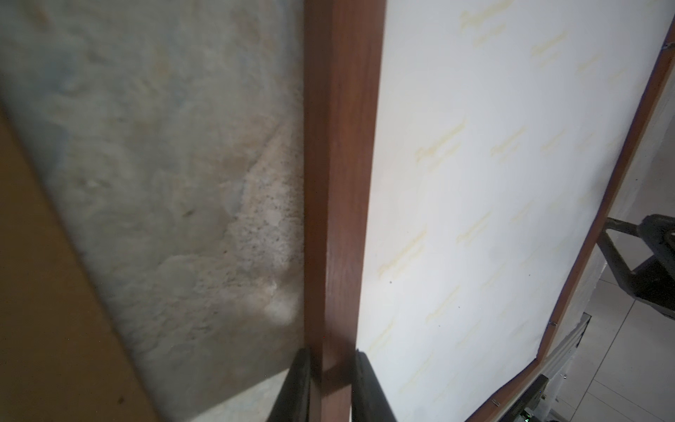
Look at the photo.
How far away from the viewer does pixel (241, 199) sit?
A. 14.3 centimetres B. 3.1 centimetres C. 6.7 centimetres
C
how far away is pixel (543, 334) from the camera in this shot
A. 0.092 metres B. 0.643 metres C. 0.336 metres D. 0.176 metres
C
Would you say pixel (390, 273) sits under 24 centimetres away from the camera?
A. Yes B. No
A
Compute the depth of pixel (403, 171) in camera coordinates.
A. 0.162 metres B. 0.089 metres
B
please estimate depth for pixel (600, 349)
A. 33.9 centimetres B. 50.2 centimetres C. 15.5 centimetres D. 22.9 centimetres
B
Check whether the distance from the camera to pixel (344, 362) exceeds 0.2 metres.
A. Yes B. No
B
